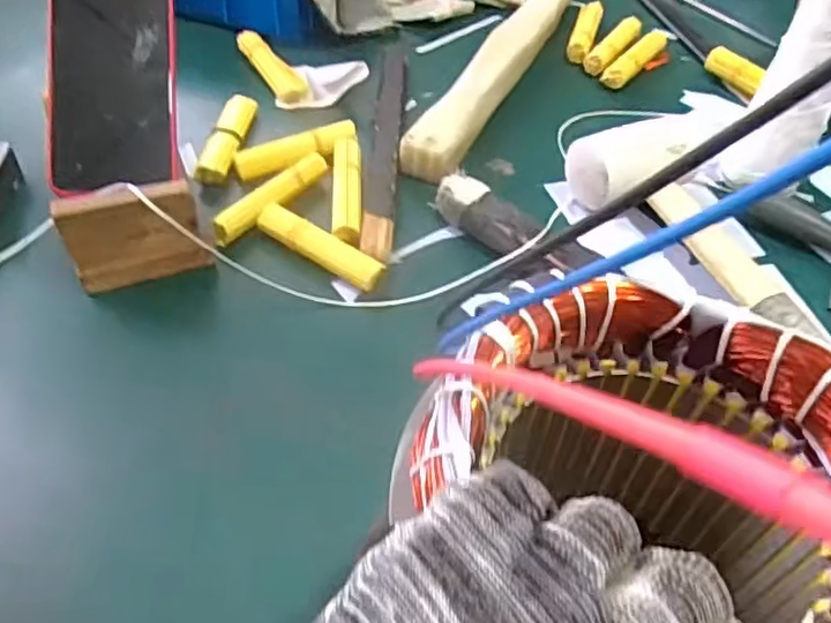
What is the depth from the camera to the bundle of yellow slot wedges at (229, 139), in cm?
56.1
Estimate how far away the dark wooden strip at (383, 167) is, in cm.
55.2
